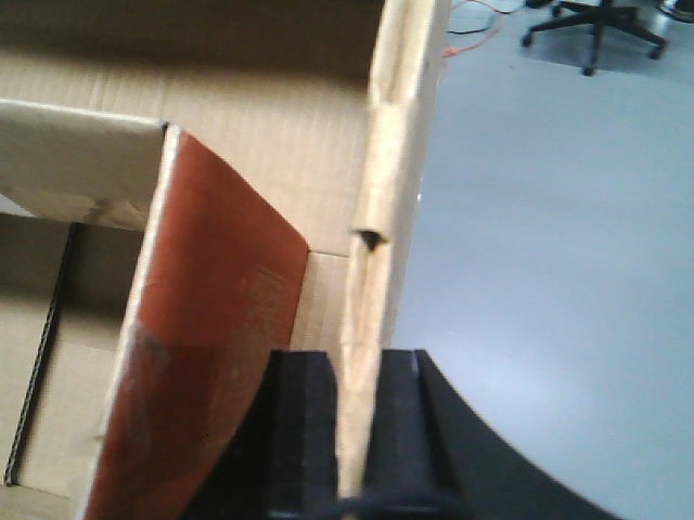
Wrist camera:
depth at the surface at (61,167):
0.207 m.
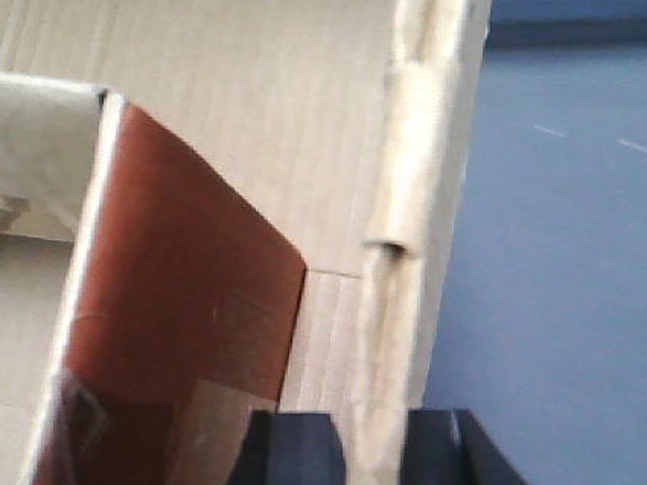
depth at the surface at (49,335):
0.286 m.
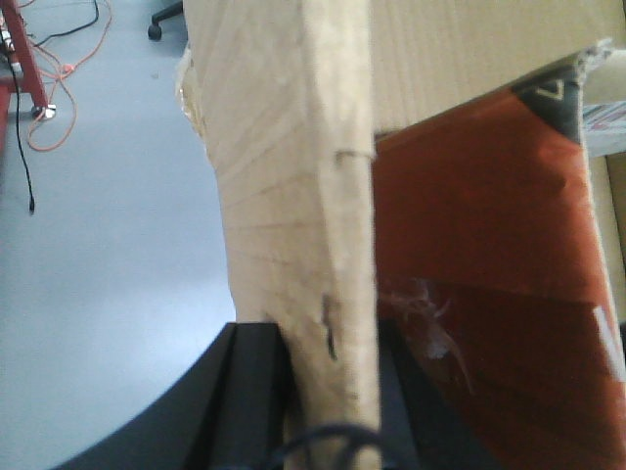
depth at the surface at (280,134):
0.101 m.
